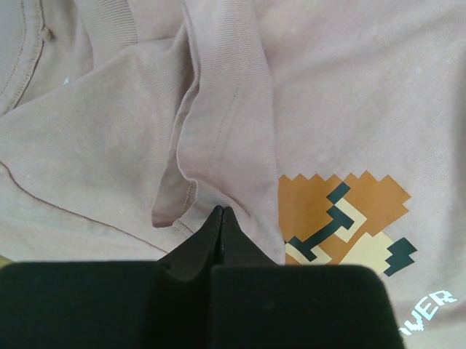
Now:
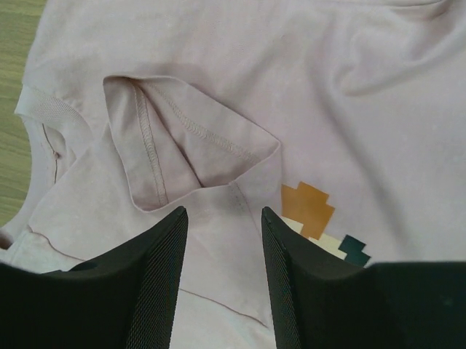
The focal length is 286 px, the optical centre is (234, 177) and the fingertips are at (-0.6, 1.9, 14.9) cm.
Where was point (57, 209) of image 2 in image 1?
[43, 131]
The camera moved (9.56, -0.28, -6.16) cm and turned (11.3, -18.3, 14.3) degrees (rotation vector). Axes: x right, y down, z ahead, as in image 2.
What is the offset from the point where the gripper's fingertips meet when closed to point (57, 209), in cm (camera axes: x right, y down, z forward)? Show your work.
Same point in image 1: (43, 131)
Lens distortion: small
With the camera's turn undone = (43, 131) rotated by (-11.3, 18.3, -14.3) degrees = (156, 222)
Disparity in x = 156 - 57 = 99 px
Pixels from centre = 156 - 234 = -78 px
Depth = (focal length * move right - pixels from centre * move ahead) / disparity = (286 * 9.56 - (-78) * (-6.16)) / 99 = (2734.16 - 480.48) / 99 = 2253.68 / 99 = 22.8 cm
Right of the camera ~ -14.4 cm
Down from the camera ~ 2.5 cm
From the fingertips = (right, down, depth) - fingertips = (-14.4, 2.5, 22.8) - (-0.6, 1.9, 14.9) = (-13.8, 0.6, 7.9) cm
Between the fingers? no
